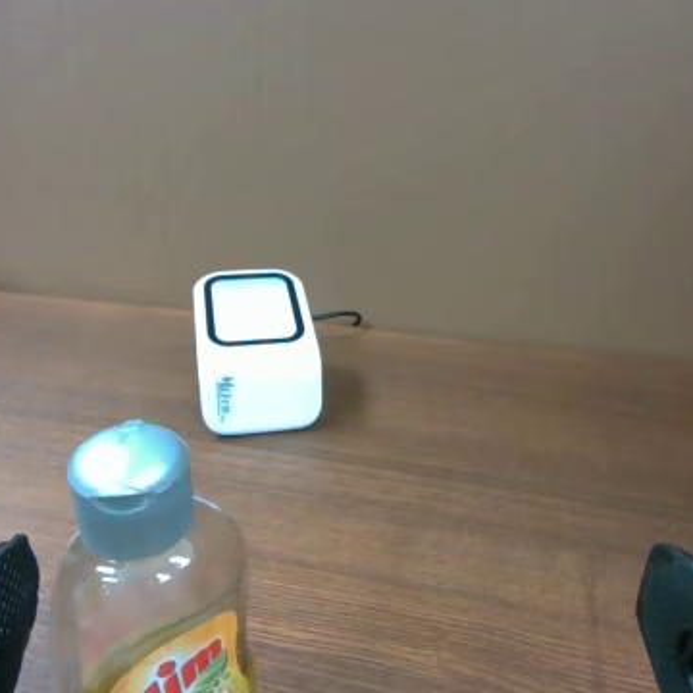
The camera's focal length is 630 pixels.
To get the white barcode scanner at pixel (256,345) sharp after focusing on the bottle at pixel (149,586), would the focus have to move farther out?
yes

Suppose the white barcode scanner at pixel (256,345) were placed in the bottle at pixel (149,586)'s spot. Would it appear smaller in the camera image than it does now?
no

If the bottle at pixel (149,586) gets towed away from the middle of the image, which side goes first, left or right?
left

